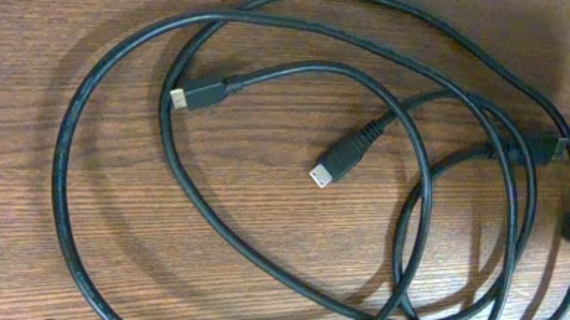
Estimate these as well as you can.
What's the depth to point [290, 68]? Approximately 9.7 in.
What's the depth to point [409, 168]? Approximately 10.6 in.
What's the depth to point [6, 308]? Approximately 8.2 in.
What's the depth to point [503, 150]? Approximately 10.7 in.
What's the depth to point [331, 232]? Approximately 9.9 in.
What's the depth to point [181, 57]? Approximately 9.2 in.
